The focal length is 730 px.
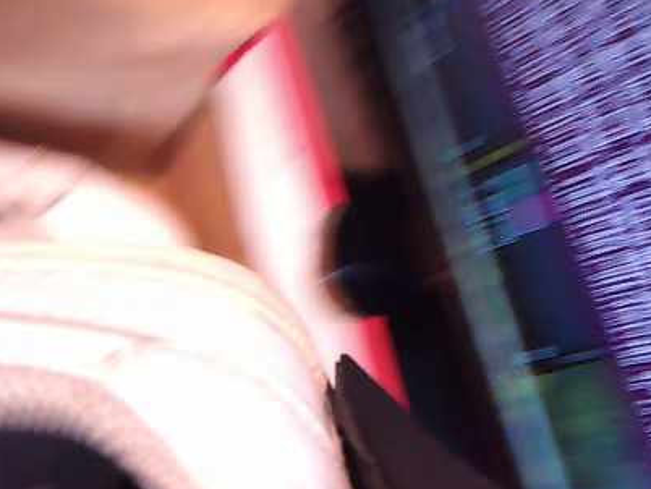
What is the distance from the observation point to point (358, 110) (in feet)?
1.050

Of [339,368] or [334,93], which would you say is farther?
[334,93]

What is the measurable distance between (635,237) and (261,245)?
0.125 m

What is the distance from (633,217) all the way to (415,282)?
0.282 feet

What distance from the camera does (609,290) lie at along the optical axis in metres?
0.246

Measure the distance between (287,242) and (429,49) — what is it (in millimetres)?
100

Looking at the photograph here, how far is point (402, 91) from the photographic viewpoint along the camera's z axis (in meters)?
0.306

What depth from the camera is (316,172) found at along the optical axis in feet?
0.962

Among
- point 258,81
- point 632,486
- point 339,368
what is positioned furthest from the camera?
point 258,81

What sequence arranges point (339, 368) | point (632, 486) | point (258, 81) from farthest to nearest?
1. point (258, 81)
2. point (632, 486)
3. point (339, 368)

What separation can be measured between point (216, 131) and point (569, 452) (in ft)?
0.569

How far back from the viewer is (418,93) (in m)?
0.301

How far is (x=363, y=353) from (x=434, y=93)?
108mm

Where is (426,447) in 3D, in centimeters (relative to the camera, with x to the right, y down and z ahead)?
(1.3, 2.6, 9.8)

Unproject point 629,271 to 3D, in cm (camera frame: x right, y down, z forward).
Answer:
(9.7, 0.8, 24.2)

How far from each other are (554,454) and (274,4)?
0.204 meters

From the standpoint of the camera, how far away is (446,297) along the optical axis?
0.939 feet

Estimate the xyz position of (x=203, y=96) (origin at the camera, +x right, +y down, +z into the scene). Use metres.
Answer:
(-0.050, -0.061, 0.297)

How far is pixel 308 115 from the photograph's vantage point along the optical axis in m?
0.305

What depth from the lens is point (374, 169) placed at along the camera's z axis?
0.312 m

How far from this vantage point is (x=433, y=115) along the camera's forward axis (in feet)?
0.969

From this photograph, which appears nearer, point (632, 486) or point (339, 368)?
point (339, 368)
